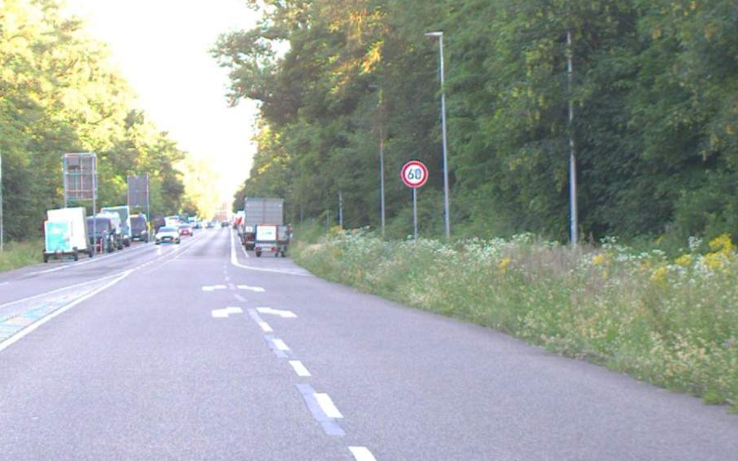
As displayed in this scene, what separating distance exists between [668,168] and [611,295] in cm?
3256

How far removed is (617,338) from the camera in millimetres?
31626

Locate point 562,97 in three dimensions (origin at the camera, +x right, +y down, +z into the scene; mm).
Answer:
(4714, -3233, 68442)

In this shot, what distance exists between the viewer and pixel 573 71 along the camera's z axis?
2674 inches

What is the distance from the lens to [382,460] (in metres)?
17.8

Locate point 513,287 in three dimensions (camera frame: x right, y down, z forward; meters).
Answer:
(2.26, 0.88, 43.66)

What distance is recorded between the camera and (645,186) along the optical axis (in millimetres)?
67597

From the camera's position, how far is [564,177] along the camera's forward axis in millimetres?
75772

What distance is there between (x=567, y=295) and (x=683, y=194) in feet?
82.5

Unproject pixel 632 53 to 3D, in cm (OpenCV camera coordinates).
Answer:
(634, -426, 6759)

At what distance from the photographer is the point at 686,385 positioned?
26.3 m

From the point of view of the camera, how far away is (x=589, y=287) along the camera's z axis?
121 feet

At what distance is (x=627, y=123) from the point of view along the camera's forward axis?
223 feet

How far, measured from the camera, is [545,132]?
73.8m
